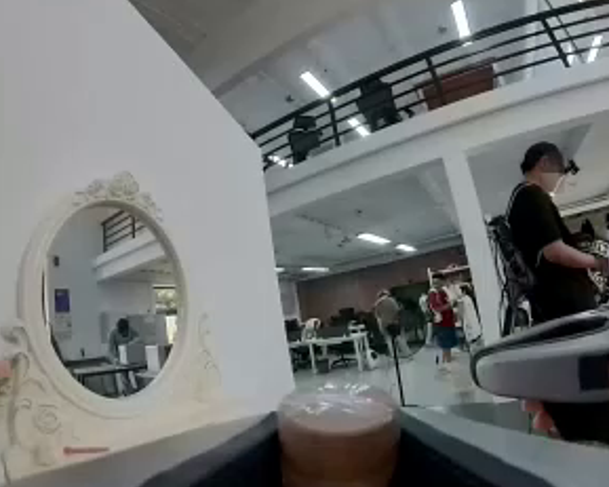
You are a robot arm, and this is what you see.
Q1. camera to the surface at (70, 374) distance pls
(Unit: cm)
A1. Somewhere near 69.3 cm.

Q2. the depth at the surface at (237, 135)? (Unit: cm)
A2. Depth: 161.2 cm.

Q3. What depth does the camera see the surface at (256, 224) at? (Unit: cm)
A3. Looks like 156.9 cm.

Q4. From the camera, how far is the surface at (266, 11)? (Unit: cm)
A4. Looks like 424.9 cm.

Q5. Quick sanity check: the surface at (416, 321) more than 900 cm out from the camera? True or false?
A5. false

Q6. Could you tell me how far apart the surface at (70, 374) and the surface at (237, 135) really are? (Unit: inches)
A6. About 51.4 in apart.

